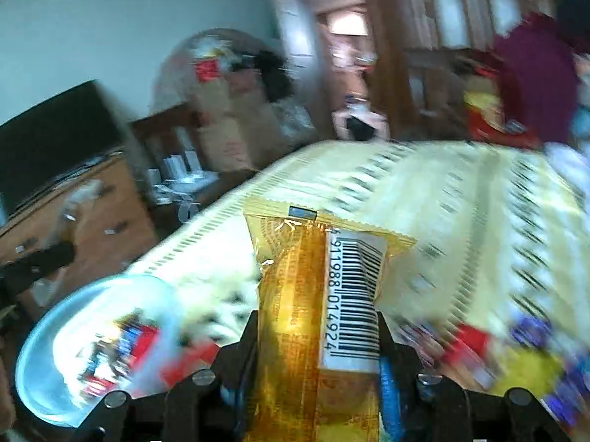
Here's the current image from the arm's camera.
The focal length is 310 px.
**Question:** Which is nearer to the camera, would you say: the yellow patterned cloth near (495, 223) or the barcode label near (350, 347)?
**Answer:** Looks like the barcode label.

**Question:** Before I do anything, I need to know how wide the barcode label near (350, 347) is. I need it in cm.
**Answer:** roughly 1.8 centimetres

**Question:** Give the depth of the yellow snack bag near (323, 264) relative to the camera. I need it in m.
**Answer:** Around 0.118 metres.

